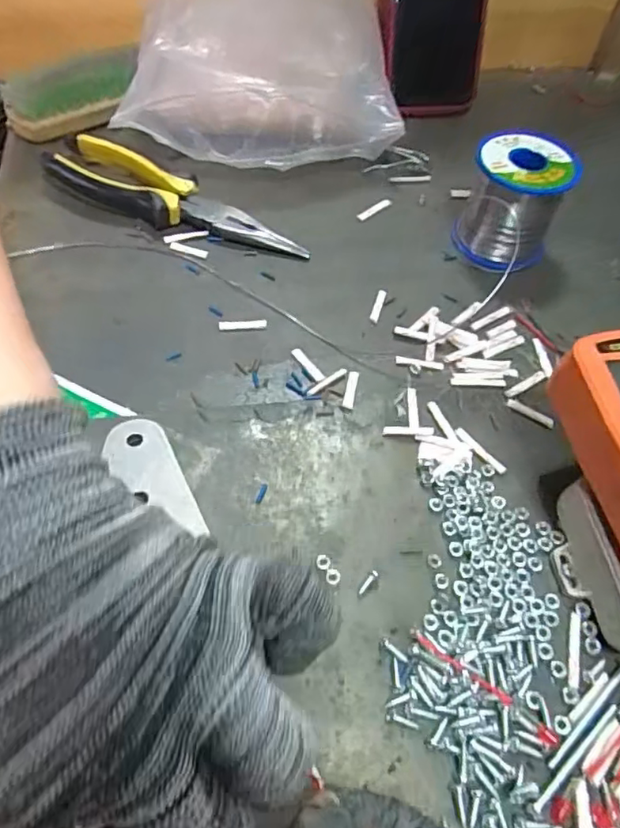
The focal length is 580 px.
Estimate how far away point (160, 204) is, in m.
0.39
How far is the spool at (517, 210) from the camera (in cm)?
39.5
